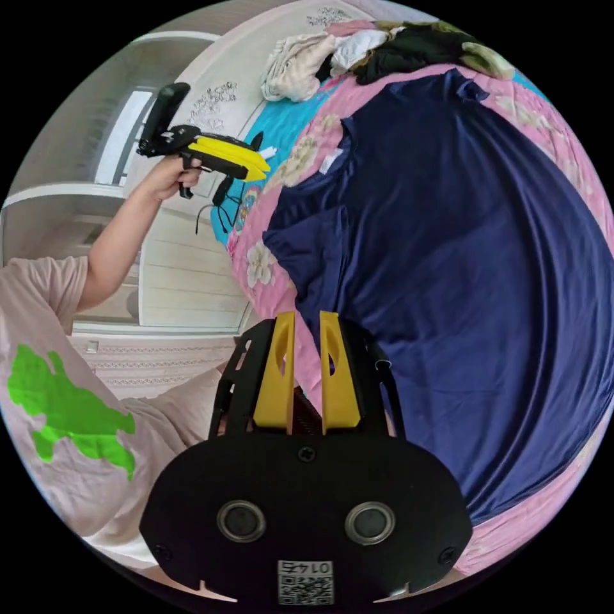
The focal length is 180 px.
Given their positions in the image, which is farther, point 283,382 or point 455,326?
point 455,326

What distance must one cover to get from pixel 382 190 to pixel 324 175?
13.7 centimetres

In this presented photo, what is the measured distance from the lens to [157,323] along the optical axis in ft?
3.876

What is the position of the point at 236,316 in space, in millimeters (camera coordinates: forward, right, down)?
(1670, -686, 11)

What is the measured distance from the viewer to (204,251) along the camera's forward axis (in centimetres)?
106.8

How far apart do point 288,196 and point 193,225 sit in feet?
3.103

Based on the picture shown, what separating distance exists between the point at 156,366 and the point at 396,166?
65.19 inches

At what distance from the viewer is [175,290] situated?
44.03 inches

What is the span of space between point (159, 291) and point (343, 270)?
137.8cm

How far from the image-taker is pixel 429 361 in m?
0.165

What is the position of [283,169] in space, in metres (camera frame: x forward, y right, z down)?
(0.370, -0.059, -0.376)

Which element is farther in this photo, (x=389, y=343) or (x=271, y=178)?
(x=271, y=178)

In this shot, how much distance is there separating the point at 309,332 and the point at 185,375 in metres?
1.355

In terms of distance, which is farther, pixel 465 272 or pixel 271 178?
pixel 271 178

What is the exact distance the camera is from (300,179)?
314 mm

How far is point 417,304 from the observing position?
6.82 inches

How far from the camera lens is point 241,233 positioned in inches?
19.32

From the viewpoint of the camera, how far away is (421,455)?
4.0 centimetres

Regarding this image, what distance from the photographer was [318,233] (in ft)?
0.870

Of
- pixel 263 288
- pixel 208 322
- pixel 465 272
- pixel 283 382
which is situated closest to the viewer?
pixel 283 382

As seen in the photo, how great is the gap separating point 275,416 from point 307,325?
0.231 meters

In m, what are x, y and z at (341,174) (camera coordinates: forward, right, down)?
(0.246, 0.059, -0.237)

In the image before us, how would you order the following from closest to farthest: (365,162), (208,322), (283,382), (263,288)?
(283,382)
(365,162)
(263,288)
(208,322)
